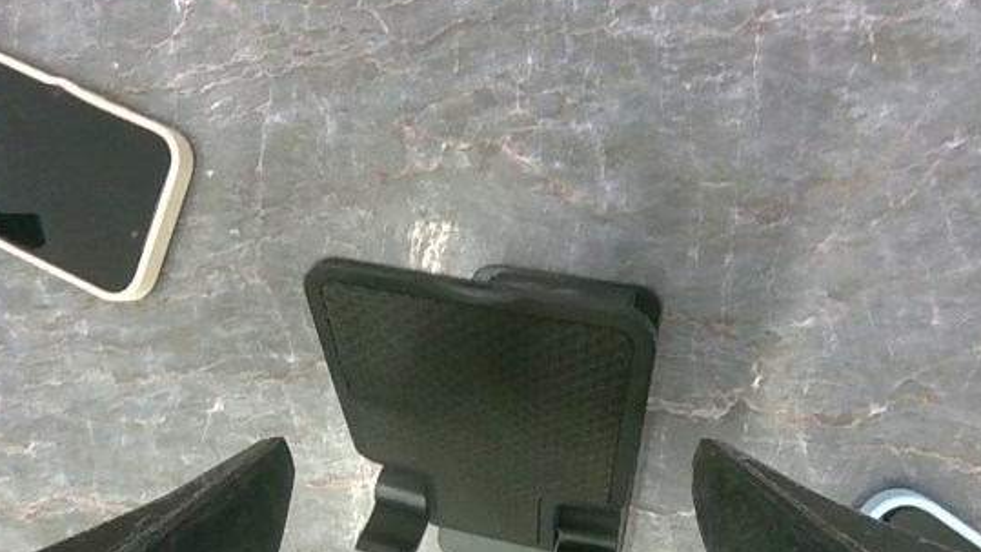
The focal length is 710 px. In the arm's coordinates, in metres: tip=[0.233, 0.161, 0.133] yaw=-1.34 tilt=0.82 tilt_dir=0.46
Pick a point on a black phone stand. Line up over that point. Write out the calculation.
Black phone stand: at (485, 401)
Where the gripper would land: (497, 450)
Gap right in the picture ≈ -0.001 m
Gap up in the picture ≈ 0.012 m
Picture right, in the arm's axes = (cos(yaw), sin(yaw)) = (cos(-1.34), sin(-1.34)) = (0.229, -0.973)
Picture up, in the arm's axes = (-sin(yaw), cos(yaw)) = (0.973, 0.229)
Move = gap right × picture right + gap up × picture up = -0.001 × (0.229, -0.973) + 0.012 × (0.973, 0.229) = (0.011, 0.004) m
New position = tip + move = (0.233, 0.161) + (0.011, 0.004) = (0.244, 0.165) m
Distance to move = √(0.011² + 0.004²) = 0.012 m
Lined up before the move (within 0.02 m)? 0.012 < 0.02, so yes
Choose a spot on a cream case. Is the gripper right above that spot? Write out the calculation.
Cream case: at (39, 173)
Where the gripper would land: (497, 450)
Gap right in the picture ≈ -0.223 m
Gap up in the picture ≈ 0.087 m
Picture right, in the arm's axes = (cos(yaw), sin(yaw)) = (cos(-1.34), sin(-1.34)) = (0.229, -0.973)
Picture up, in the arm's axes = (-sin(yaw), cos(yaw)) = (0.973, 0.229)
Move = gap right × picture right + gap up × picture up = -0.223 × (0.229, -0.973) + 0.087 × (0.973, 0.229) = (0.034, 0.237) m
New position = tip + move = (0.233, 0.161) + (0.034, 0.237) = (0.267, 0.398) m
Distance to move = √(0.034² + 0.237²) = 0.239 m
Lined up (within 0.02 m)? 0.239 ≥ 0.02, so no
